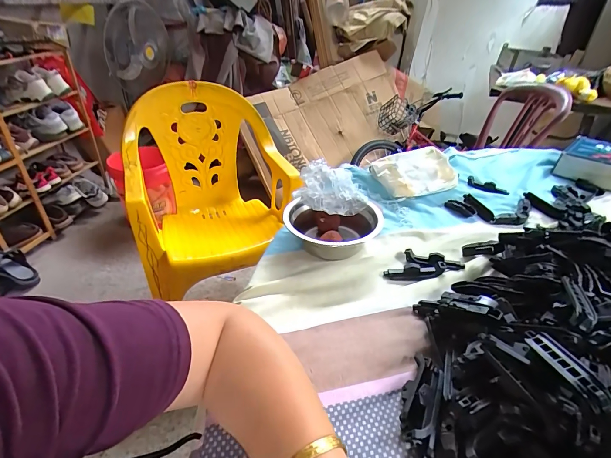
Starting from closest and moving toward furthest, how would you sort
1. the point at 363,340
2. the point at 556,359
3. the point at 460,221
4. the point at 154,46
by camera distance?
the point at 556,359
the point at 363,340
the point at 460,221
the point at 154,46

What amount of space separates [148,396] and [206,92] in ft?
4.546

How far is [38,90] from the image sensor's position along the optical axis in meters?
1.754

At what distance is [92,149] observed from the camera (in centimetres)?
216.4

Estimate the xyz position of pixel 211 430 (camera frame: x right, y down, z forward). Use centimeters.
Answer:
(-7.9, 16.8, 27.9)

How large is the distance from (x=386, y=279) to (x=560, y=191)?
17.68 inches

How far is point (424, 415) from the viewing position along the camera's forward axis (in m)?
0.277

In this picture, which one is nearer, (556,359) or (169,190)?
(556,359)

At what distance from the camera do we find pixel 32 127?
1868 millimetres

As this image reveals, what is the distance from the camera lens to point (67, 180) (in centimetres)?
195.4

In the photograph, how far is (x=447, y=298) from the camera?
1.159ft

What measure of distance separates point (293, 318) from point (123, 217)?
2.008 metres

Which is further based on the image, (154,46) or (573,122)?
(154,46)

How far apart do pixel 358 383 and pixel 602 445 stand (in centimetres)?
17.3

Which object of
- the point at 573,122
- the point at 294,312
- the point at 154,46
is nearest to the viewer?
the point at 294,312

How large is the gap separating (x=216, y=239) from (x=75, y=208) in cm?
135.8

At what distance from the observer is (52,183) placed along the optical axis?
73.37 inches

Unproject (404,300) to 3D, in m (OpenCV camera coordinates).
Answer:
(0.117, 0.085, 0.395)

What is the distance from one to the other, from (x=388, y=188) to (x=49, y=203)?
2.100m

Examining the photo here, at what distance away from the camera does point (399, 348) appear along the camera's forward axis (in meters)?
0.345

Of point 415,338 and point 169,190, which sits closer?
point 415,338

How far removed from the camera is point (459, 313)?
1.091 ft

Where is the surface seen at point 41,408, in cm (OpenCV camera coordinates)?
(-14.1, 9.6, 17.8)
